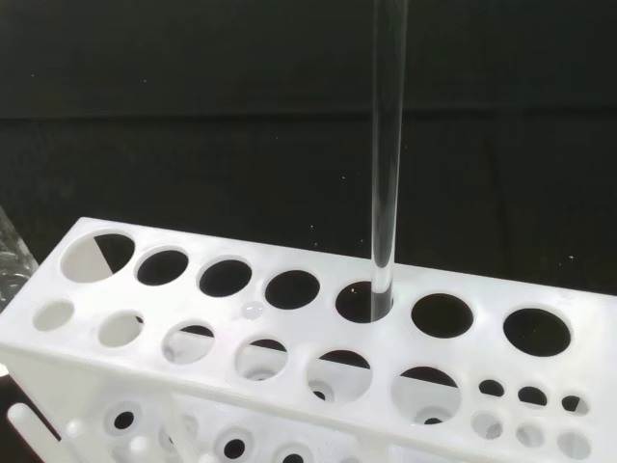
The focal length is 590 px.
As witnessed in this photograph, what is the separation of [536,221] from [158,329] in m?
0.248

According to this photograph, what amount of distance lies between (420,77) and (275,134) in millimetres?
137

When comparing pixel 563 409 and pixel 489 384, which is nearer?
pixel 563 409

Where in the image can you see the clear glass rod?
(388,145)

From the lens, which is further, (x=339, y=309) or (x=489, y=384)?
(x=339, y=309)

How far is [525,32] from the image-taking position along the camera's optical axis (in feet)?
1.751

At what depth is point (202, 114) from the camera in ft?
1.621

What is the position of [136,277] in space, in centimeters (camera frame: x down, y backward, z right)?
(1.9, -24.3, -7.2)

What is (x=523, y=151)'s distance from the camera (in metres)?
0.414

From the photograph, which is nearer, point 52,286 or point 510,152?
point 52,286

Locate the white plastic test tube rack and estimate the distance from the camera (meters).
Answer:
(290, 387), 0.197 meters

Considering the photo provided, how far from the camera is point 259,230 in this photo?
0.387m

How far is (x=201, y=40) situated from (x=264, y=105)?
14.9 centimetres

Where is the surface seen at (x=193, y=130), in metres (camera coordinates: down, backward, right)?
(-0.083, -0.478, -0.096)

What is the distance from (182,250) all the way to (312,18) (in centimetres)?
41.8

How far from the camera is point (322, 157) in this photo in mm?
435

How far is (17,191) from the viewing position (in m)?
0.444

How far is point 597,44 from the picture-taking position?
1.661 feet

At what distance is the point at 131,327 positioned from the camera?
24.8 centimetres
